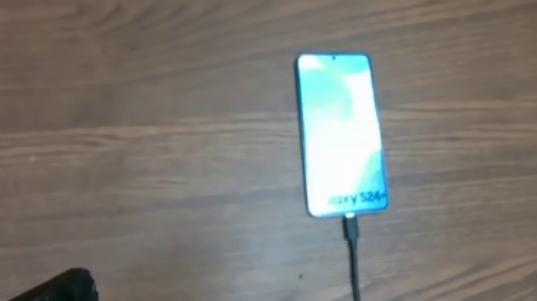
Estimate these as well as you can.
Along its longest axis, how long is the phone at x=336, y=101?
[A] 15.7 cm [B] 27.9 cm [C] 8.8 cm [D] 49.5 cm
[A]

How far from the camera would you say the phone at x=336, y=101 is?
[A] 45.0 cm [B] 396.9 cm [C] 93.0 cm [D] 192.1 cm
[A]

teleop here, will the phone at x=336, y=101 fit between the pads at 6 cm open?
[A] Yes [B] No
[B]

